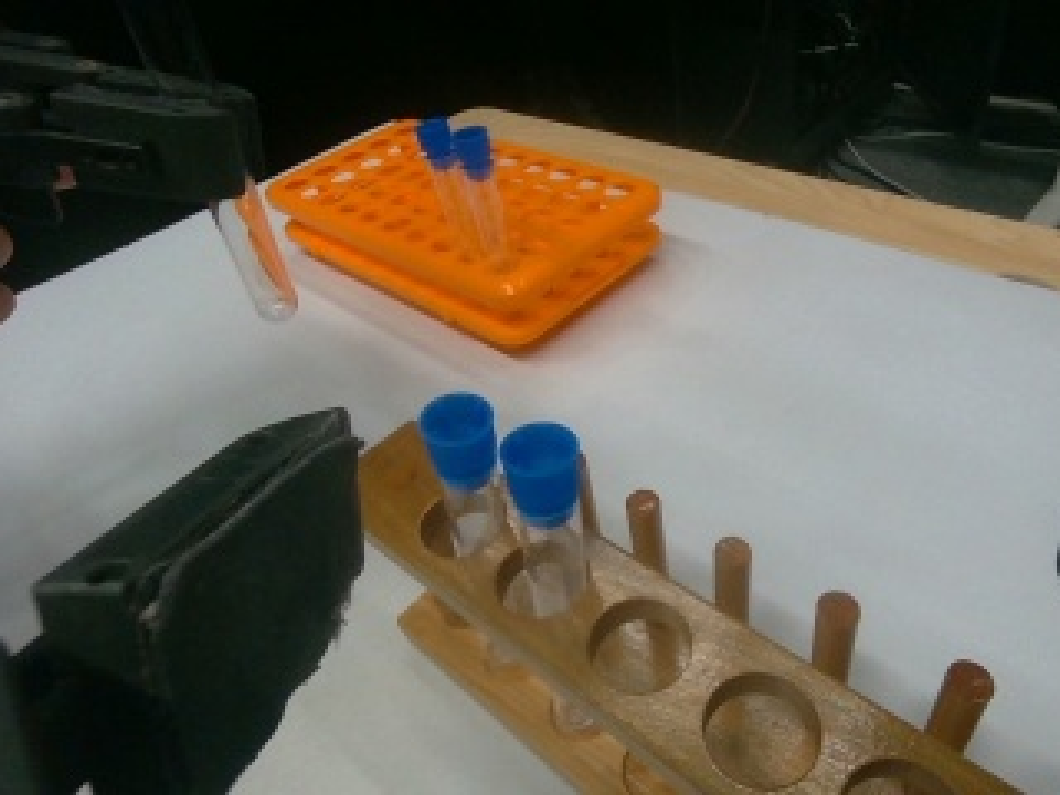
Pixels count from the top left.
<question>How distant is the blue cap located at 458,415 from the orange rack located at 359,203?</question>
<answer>32.4 cm</answer>
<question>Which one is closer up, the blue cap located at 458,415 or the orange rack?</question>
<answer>the blue cap</answer>
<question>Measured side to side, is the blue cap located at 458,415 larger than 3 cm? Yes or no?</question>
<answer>no</answer>
